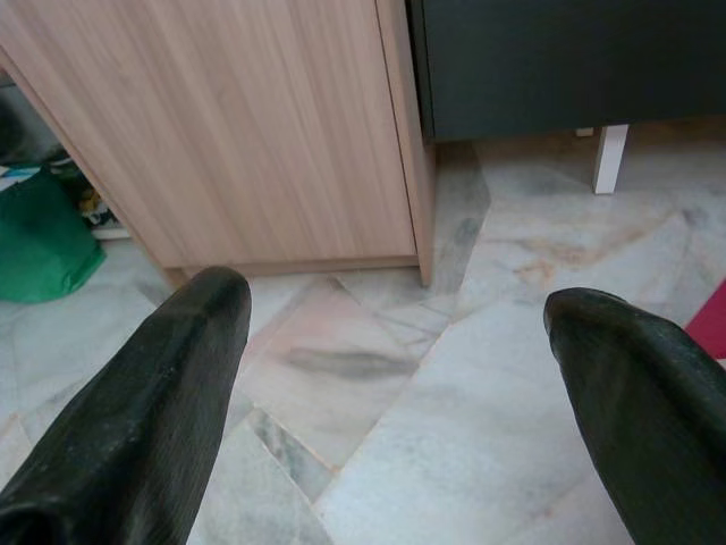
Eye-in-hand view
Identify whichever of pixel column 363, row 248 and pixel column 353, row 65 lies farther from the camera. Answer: Pixel column 363, row 248 is farther.
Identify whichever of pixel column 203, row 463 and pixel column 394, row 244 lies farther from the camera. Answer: Pixel column 394, row 244 is farther.
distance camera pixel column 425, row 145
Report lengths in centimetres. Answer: Maybe 87.9 centimetres.
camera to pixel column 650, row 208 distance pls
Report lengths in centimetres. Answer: That's 94.8 centimetres.
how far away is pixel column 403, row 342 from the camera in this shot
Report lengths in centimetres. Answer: Roughly 83.4 centimetres.
